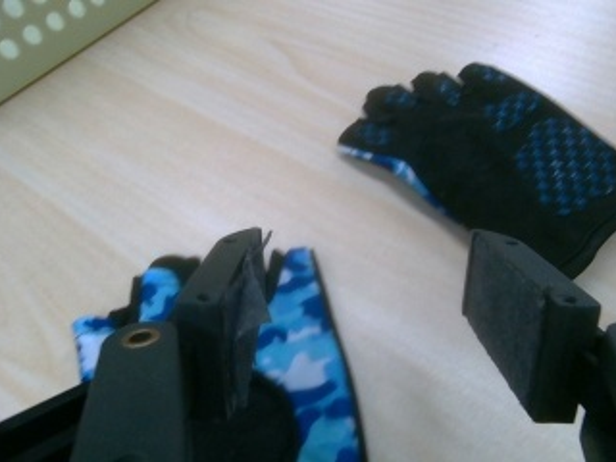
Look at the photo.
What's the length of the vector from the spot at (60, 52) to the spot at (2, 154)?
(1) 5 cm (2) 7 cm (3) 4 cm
2
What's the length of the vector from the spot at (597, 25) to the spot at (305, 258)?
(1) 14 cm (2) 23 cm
2
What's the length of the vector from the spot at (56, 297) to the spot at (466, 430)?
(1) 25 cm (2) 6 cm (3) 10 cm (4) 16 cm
4
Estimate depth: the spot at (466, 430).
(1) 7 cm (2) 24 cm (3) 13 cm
3
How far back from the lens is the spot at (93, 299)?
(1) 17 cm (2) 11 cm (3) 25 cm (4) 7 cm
1
